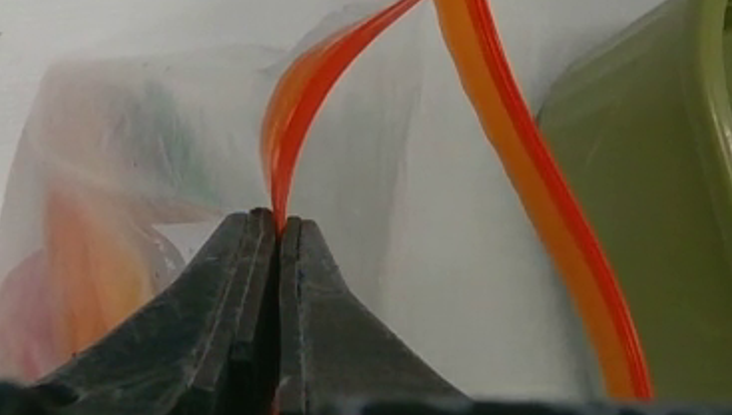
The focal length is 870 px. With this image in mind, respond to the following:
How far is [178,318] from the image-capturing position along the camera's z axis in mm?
98

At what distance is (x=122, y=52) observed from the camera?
15.33 inches

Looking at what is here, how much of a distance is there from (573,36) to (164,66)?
0.221 metres

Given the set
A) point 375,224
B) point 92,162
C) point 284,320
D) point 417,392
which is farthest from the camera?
point 375,224

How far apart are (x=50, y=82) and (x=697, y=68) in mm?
266

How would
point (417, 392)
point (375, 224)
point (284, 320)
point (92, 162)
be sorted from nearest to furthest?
1. point (417, 392)
2. point (284, 320)
3. point (92, 162)
4. point (375, 224)

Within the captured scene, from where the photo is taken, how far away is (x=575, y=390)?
44.3 centimetres

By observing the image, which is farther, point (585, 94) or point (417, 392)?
point (585, 94)

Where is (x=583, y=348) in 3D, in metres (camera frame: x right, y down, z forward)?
(0.108, 0.069, 0.447)

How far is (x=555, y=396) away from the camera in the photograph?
0.439 m

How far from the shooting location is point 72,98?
14.94 inches

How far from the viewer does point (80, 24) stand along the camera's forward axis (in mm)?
385

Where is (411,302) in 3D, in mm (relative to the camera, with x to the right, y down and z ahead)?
(21, 44, 421)

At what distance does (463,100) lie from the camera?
0.442m

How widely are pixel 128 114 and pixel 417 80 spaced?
14.4 cm

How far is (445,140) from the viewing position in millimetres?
437

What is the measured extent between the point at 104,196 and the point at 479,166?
186 millimetres

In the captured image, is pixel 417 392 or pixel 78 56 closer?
pixel 417 392

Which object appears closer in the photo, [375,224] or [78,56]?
[78,56]

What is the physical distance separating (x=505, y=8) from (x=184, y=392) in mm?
411

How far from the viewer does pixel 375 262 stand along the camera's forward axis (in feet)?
1.367

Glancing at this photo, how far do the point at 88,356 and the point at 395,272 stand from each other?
33.6 centimetres

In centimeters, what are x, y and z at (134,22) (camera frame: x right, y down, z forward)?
(-10.8, -8.6, 39.3)
